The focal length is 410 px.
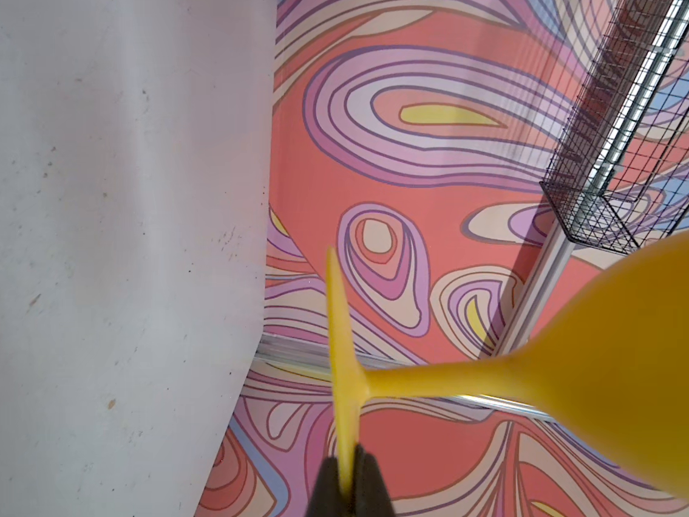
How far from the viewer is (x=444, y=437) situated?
0.731 metres

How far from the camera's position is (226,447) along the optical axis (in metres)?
0.663

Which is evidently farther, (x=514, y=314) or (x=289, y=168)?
(x=514, y=314)

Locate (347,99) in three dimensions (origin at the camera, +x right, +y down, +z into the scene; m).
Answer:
(0.003, -0.208, 0.566)

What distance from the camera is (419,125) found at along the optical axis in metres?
0.578

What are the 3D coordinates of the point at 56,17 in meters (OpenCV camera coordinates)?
(-0.120, -0.094, 0.166)

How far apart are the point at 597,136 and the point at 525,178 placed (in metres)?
0.104

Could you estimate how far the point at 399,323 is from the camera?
2.527ft

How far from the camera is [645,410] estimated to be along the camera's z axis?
4.09 inches

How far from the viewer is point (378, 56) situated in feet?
1.754

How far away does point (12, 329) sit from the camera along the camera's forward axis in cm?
17.6

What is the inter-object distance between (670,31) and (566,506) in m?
0.646

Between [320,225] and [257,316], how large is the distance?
175 mm

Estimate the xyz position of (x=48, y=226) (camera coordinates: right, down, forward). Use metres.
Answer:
(-0.135, -0.014, 0.185)

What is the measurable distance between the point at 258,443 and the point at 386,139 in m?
0.495

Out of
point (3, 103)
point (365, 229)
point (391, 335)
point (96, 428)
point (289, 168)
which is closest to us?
point (3, 103)

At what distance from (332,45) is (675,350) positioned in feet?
1.723

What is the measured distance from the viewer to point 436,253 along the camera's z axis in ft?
2.251

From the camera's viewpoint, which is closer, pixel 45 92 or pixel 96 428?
pixel 45 92

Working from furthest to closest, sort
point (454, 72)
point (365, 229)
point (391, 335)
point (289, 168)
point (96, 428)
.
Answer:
point (391, 335), point (365, 229), point (289, 168), point (454, 72), point (96, 428)

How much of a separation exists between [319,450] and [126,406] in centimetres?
44.7

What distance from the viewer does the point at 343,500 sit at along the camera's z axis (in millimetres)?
81

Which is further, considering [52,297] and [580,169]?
[580,169]
